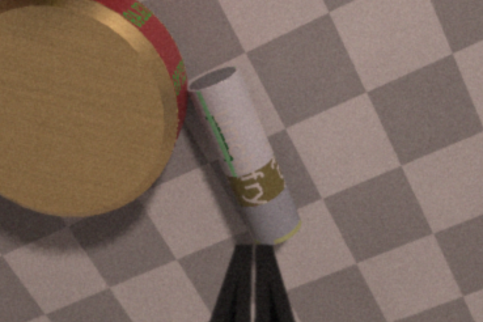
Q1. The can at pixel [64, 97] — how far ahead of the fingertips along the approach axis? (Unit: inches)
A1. 3.7 inches

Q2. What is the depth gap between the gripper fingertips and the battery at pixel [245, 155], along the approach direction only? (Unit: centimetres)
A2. 10.7 centimetres

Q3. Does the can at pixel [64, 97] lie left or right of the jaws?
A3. left

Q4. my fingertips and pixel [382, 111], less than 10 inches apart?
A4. yes

